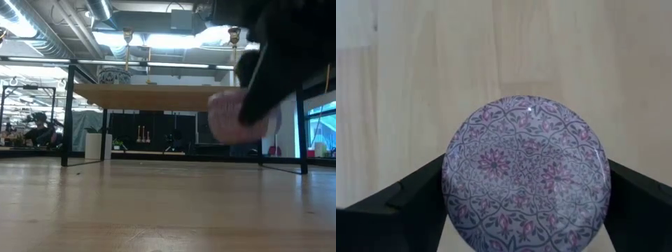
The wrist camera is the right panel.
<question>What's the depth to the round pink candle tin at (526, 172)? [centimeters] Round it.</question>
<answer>8 cm from the camera.</answer>
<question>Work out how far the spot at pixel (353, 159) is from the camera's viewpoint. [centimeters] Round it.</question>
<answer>The camera is 16 cm from the spot at pixel (353, 159).</answer>
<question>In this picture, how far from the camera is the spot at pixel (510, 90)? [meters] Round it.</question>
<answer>0.17 m, roughly.</answer>
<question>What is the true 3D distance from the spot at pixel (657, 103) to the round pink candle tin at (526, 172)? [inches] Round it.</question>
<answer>6 in</answer>
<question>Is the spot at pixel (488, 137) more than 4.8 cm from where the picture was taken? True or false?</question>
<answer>true</answer>
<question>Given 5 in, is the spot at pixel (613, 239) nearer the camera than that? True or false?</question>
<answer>true</answer>
